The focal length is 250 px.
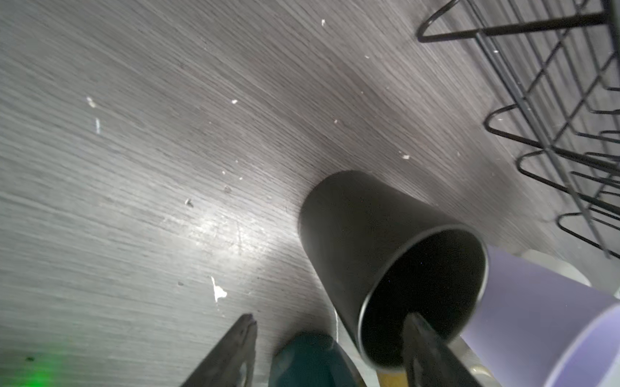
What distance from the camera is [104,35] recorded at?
0.117 m

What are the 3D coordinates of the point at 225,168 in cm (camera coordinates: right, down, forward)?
(-5.1, -1.4, 15.2)

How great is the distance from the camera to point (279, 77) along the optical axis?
5.71 inches

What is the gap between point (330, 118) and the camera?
0.534 ft

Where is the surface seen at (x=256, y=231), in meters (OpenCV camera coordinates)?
(-0.036, 0.025, 0.172)

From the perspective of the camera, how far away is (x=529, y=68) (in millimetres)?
205

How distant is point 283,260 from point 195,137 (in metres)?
0.100

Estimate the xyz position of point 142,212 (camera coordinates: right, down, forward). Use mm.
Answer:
(-95, 10, 145)

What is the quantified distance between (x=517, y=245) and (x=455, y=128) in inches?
8.17

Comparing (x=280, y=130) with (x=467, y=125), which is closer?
(x=280, y=130)

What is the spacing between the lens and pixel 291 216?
0.177 metres

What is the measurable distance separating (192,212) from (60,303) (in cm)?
8.3

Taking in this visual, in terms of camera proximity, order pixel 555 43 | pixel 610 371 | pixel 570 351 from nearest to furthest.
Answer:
pixel 570 351
pixel 610 371
pixel 555 43

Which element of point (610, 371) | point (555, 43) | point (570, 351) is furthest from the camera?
point (555, 43)

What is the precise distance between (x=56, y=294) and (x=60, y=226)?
1.58 inches

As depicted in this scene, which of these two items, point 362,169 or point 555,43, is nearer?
point 362,169

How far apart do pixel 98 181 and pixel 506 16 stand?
293 millimetres

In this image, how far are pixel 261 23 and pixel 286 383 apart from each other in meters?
0.219

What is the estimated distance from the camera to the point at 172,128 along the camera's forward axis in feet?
0.447

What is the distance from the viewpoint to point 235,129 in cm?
14.6

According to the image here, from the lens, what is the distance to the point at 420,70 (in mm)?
173

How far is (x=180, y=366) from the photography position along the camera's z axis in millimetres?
186

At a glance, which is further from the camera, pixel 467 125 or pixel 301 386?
pixel 467 125
